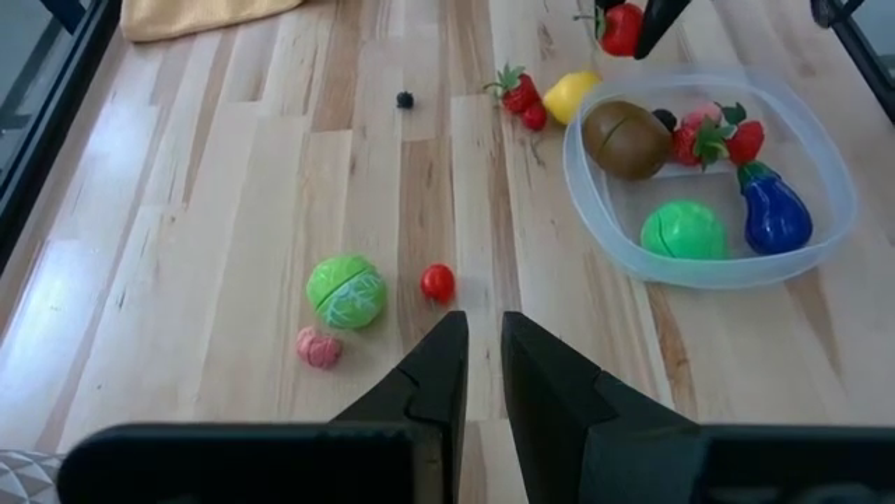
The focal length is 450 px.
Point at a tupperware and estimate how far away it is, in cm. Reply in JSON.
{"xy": [828, 154], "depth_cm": 35.1}
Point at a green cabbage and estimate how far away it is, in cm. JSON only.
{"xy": [344, 291], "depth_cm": 29.1}
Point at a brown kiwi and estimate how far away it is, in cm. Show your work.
Position in the image: (625, 137)
Endpoints: (590, 108), (658, 169)
Size in pixels = sqrt((658 - 590)^2 + (169 - 108)^2) = 91 px
Physical size ≈ 7.0 cm
Distance = focal length * physical size / size in pixels = 450 * 7.0 / 91 = 34.6 cm
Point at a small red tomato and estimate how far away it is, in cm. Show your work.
Position in the image: (437, 282)
Endpoints: (437, 263), (437, 303)
Size in pixels = 303 - 263 = 40 px
Physical size ≈ 2.7 cm
Distance = focal length * physical size / size in pixels = 450 * 2.7 / 40 = 30.4 cm
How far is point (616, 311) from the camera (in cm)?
30.7
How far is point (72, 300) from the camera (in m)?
0.34
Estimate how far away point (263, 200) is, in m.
0.37
